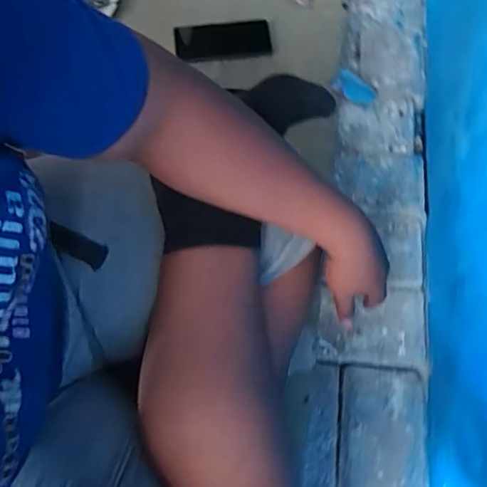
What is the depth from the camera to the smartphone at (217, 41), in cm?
88.1
